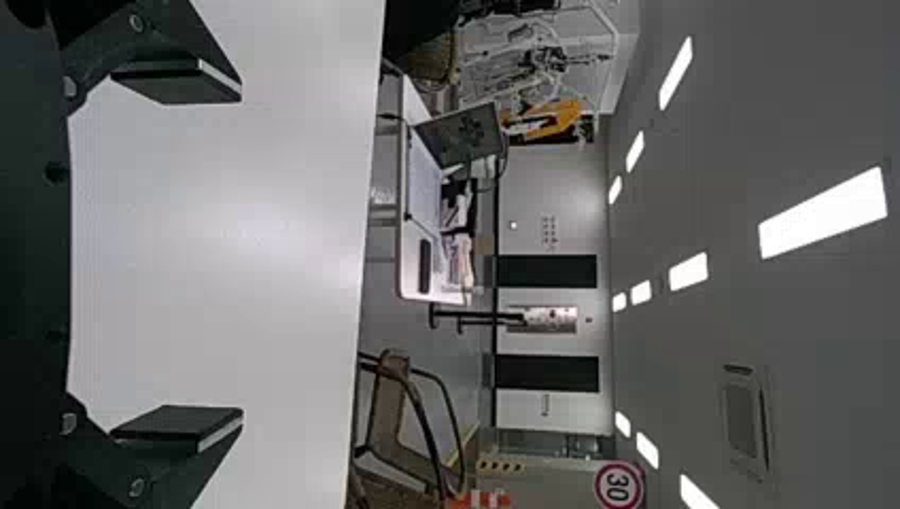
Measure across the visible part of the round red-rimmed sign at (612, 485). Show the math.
True span ~ 42.6 cm
Endpoints: (595, 485), (642, 485)
Span in the image = 642 - 595 = 47 px
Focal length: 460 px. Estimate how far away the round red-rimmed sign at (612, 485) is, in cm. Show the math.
Distance = focal length * true span / span in the image = 460 * 42.6 / 47 = 416.9 cm
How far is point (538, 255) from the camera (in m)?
8.872
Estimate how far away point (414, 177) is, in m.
1.250
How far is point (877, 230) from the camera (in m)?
2.293
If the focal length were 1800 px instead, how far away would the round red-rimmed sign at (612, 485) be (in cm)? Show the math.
Distance = focal length * true span / span in the image = 1800 * 42.6 / 47 = 1631.5 cm
